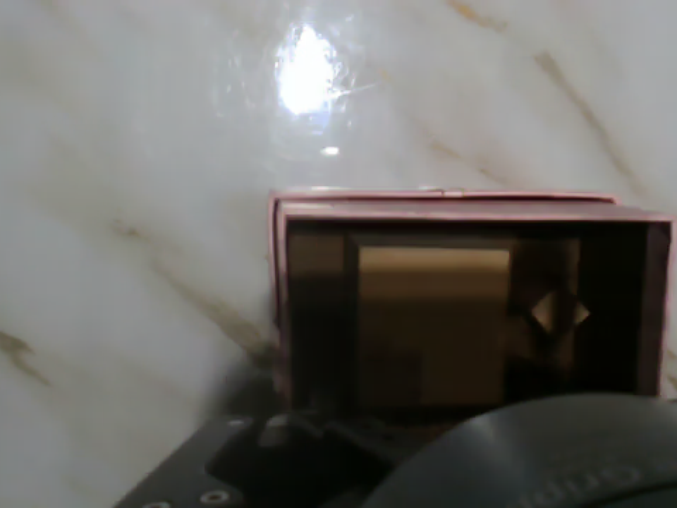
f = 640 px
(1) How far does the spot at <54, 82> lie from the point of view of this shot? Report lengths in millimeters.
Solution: Roughly 292 mm from the viewpoint.
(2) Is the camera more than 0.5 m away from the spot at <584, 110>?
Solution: No
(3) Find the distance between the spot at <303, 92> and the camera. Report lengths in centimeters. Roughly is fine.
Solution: About 30 cm.
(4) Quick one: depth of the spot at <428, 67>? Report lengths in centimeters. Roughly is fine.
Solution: Around 30 cm.
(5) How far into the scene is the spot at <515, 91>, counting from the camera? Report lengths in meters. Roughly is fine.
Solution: Its depth is about 0.30 m.
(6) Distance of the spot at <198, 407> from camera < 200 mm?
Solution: No
